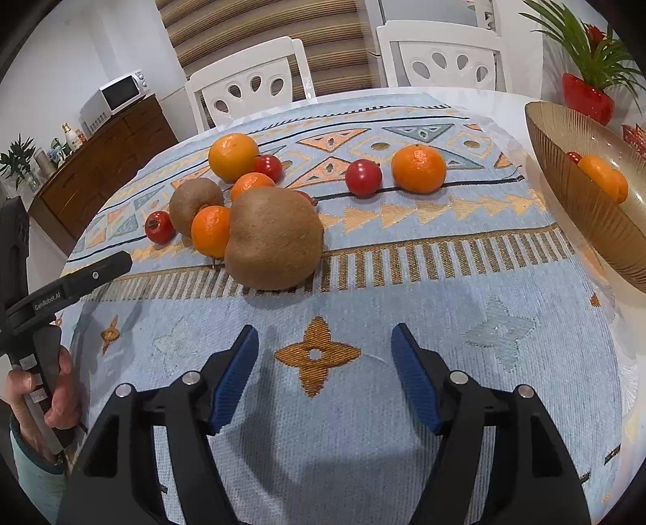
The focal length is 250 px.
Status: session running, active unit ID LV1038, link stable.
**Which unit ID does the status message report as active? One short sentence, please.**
The active unit ID is LV1038.

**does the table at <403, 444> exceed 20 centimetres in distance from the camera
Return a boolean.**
False

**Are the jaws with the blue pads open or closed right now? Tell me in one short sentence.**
The gripper is open.

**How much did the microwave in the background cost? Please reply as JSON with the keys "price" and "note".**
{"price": null, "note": "The photo can't show what the microwave cost."}

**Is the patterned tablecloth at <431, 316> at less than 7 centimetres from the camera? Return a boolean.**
False

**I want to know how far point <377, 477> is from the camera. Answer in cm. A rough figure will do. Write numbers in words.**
Eight centimetres.

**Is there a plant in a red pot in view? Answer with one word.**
Yes

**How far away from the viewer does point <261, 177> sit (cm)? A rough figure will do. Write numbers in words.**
Eighteen centimetres.

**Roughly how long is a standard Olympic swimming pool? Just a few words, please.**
50 metres long

